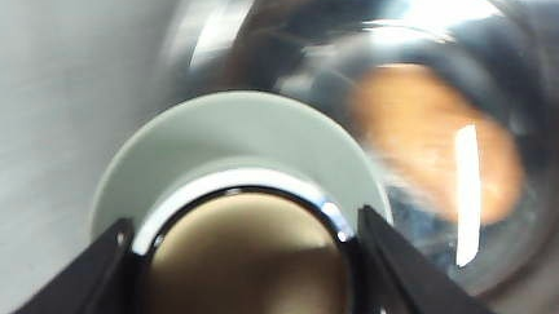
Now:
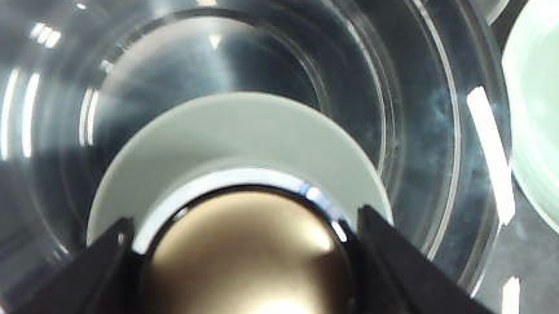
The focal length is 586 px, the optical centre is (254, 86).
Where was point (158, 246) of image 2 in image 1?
moved
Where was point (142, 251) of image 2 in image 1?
moved
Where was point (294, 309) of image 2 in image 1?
moved
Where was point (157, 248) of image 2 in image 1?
moved
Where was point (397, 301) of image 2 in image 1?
on the gripper
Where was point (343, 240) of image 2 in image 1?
moved
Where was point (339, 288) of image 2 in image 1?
on the gripper
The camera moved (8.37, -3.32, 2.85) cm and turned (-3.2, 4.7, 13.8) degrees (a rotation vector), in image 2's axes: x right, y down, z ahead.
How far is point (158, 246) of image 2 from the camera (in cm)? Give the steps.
Match in image 1: it moved, so can't triangulate
Depth ≈ 9.8 cm
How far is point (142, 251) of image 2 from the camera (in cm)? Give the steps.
Match in image 1: it moved, so can't triangulate
Depth ≈ 9.9 cm
